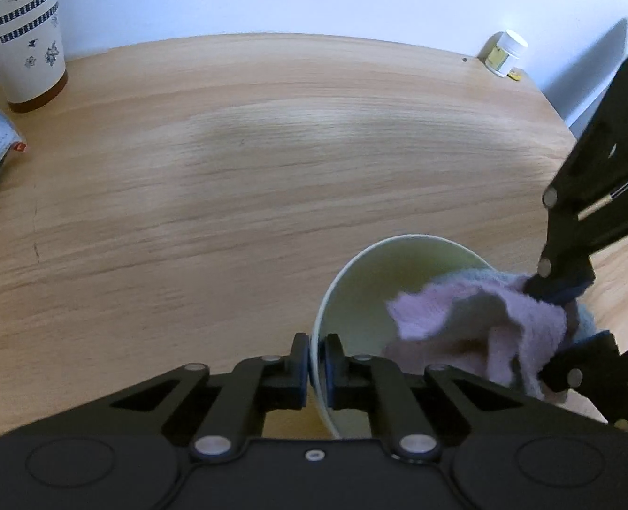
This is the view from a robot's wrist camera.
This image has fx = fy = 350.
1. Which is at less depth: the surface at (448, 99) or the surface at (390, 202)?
Of the surface at (448, 99) and the surface at (390, 202), nearest the camera position is the surface at (390, 202).
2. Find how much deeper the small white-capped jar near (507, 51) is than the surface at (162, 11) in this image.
The small white-capped jar near (507, 51) is farther from the camera than the surface at (162, 11) by 13.0 centimeters.
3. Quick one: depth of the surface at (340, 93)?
The distance from the camera to the surface at (340, 93) is 30.4 centimeters.
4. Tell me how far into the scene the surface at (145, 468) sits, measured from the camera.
The distance between the camera and the surface at (145, 468) comes out to 4.8 centimeters.
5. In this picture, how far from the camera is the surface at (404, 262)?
From where the picture was taken, the surface at (404, 262) is about 17.0 centimeters away.
